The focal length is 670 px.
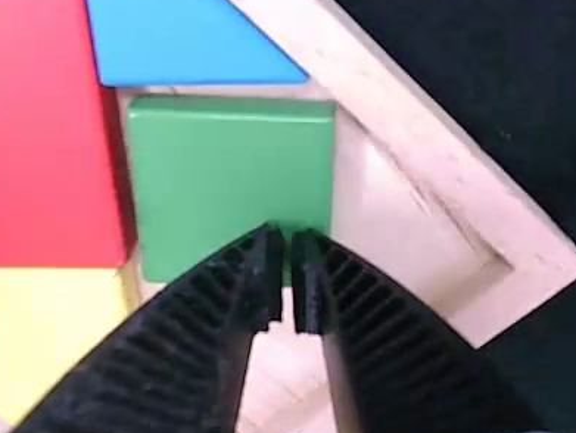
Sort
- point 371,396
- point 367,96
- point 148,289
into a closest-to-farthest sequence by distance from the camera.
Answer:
1. point 371,396
2. point 367,96
3. point 148,289

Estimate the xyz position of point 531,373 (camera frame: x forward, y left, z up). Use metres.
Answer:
(0.149, -0.054, -0.035)

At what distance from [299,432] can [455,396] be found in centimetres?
6.8

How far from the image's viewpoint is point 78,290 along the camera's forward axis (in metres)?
0.14

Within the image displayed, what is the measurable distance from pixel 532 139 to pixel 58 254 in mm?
93

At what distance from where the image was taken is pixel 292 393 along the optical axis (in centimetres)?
15.3

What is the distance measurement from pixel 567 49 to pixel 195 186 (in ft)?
0.23

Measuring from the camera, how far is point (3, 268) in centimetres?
13.6

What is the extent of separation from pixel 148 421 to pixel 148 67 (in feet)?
0.19

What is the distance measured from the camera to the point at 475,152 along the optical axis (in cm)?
11.8

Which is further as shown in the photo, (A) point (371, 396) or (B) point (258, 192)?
(B) point (258, 192)

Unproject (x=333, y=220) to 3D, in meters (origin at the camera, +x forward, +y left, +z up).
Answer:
(0.130, -0.009, -0.001)

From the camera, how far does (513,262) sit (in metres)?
0.13

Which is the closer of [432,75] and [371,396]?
[371,396]

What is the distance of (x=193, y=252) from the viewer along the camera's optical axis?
0.13m

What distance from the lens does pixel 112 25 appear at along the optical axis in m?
0.11

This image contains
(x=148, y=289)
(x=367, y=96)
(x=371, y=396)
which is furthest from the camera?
(x=148, y=289)

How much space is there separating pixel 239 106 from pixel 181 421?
0.05 meters

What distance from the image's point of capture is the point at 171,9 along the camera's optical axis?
0.354ft

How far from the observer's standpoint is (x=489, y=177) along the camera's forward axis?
0.390 ft

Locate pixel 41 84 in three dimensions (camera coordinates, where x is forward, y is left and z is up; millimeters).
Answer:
(116, 42, 23)

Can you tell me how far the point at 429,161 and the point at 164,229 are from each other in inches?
2.01

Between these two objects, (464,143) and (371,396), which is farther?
(464,143)
